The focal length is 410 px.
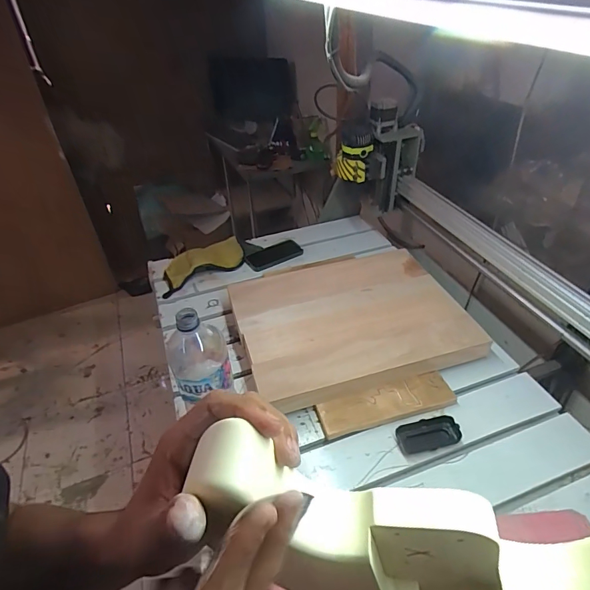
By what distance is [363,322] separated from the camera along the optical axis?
86.8 cm

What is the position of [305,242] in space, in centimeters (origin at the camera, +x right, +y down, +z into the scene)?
(3.1, -15.9, 123.4)

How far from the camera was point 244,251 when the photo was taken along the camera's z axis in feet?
3.885

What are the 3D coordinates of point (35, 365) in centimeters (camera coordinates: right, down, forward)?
(-122.8, 33.6, 192.4)

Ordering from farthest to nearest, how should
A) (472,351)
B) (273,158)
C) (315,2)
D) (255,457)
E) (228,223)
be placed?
1. (228,223)
2. (273,158)
3. (472,351)
4. (315,2)
5. (255,457)

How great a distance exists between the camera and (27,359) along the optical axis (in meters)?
1.948

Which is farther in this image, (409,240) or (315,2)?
(409,240)

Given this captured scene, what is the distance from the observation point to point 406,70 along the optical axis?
3.456ft

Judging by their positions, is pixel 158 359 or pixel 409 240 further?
pixel 158 359

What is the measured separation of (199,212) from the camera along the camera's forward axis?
2.098m

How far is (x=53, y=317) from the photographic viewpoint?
218.5 centimetres

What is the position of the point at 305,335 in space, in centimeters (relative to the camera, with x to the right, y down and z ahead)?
(2.1, 8.5, 84.1)

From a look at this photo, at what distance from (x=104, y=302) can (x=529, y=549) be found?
235.1 centimetres

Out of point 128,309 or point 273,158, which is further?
point 128,309

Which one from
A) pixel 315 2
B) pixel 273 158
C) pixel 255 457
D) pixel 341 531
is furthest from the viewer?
pixel 273 158

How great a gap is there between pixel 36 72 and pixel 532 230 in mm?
2098

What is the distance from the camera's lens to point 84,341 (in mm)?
2023

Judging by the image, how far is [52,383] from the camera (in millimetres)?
1845

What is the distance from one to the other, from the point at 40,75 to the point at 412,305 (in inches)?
77.04

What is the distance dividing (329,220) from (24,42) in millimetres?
1680

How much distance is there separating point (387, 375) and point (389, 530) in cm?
54.9

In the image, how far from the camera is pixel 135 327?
2.070m

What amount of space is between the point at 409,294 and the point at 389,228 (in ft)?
1.614
